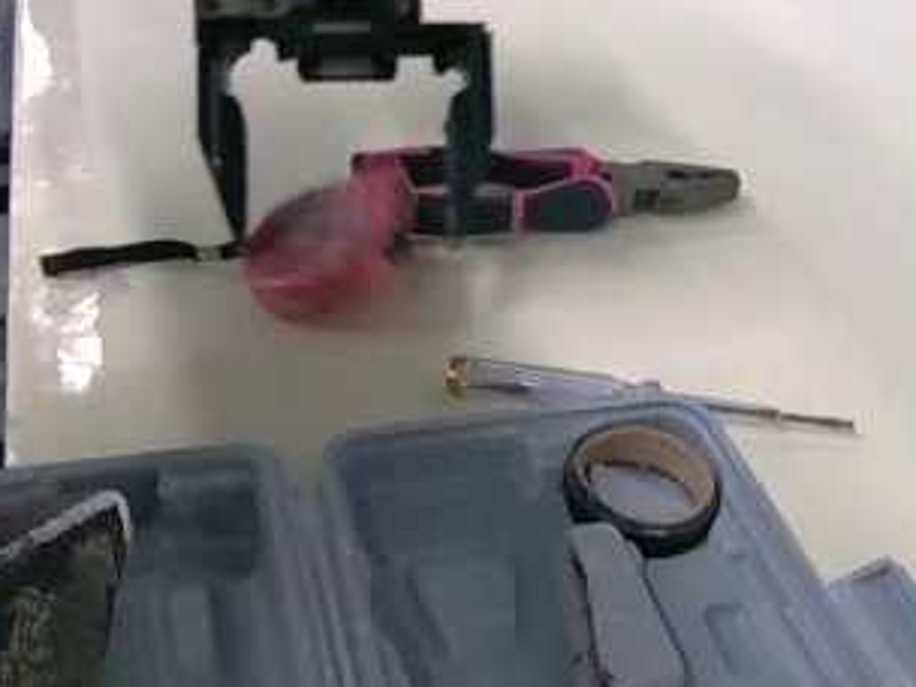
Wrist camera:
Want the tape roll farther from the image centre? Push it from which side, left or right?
left
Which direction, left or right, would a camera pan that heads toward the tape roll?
right
